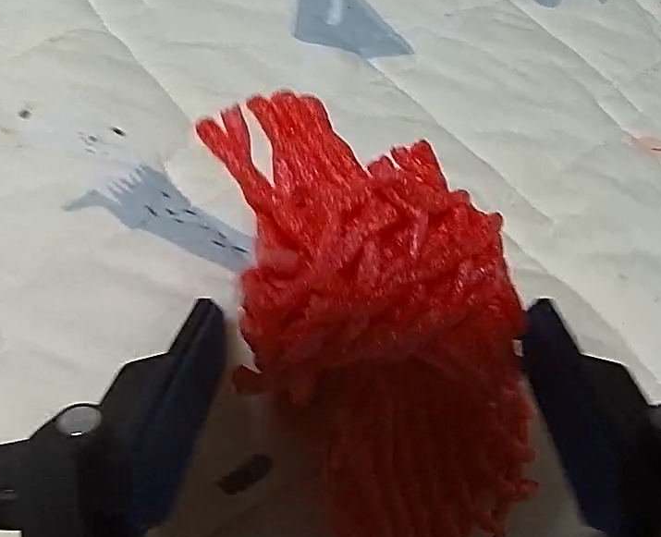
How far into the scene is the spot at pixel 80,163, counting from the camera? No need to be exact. 147 millimeters
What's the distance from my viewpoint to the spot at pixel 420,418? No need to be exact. 110 millimeters
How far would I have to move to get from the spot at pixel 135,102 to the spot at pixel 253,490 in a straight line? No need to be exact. 112 millimeters
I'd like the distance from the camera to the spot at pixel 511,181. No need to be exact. 174 millimeters
